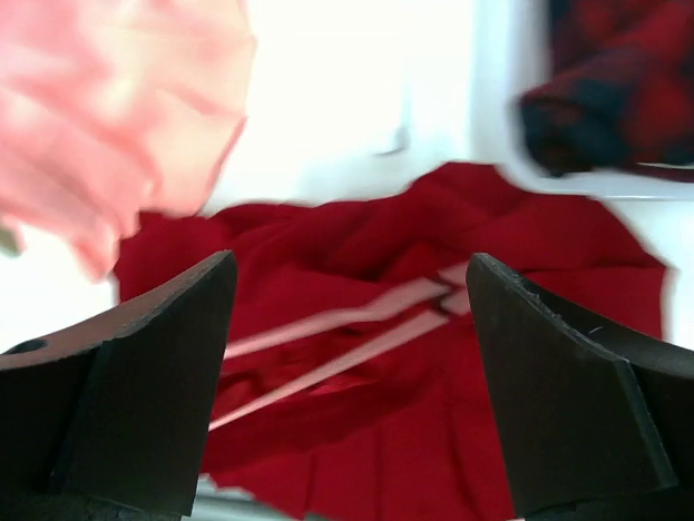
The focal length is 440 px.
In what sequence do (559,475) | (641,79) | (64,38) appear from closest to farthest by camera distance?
1. (559,475)
2. (641,79)
3. (64,38)

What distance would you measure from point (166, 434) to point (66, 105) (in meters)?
0.478

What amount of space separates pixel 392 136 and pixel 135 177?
0.949ft

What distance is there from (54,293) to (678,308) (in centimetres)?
63.5

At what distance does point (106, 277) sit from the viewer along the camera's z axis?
0.496 m

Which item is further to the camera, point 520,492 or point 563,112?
point 563,112

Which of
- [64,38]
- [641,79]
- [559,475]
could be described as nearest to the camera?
[559,475]

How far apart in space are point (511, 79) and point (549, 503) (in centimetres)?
32.5

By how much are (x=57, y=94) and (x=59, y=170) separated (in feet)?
0.267

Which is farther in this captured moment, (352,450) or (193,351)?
(352,450)

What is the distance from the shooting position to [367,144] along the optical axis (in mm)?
450

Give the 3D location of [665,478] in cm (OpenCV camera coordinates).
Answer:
(4.8, 3.3, 6.5)

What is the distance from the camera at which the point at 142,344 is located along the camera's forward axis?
9.0cm

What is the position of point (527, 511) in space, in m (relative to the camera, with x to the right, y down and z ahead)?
(0.045, 0.062, 0.107)

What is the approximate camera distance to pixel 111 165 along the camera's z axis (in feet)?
1.562

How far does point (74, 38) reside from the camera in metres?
0.461

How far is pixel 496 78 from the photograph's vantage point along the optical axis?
1.102ft

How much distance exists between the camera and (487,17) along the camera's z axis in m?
0.335

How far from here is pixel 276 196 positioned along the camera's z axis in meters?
0.482

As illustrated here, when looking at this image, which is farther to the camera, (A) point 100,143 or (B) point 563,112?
(A) point 100,143

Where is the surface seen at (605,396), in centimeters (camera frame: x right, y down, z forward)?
(4.7, 2.5, 7.8)

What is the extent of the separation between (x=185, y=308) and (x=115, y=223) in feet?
1.388

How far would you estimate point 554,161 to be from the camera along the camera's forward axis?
0.321 meters
